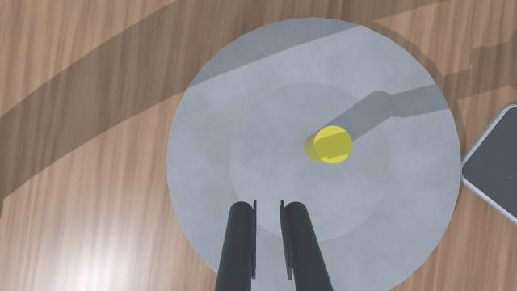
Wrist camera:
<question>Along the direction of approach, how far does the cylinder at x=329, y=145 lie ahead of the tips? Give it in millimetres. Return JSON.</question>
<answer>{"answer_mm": 58}</answer>
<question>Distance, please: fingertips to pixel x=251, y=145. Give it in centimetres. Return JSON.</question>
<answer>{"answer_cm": 12.4}</answer>
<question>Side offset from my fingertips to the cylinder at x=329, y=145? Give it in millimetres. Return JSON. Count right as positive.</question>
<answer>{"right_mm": 39}</answer>
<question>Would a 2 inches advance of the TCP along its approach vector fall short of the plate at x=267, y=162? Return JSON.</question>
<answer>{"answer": true}</answer>
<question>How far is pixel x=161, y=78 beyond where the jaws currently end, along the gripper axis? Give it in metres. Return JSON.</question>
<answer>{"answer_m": 0.148}</answer>
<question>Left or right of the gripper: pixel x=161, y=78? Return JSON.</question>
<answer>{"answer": "left"}</answer>
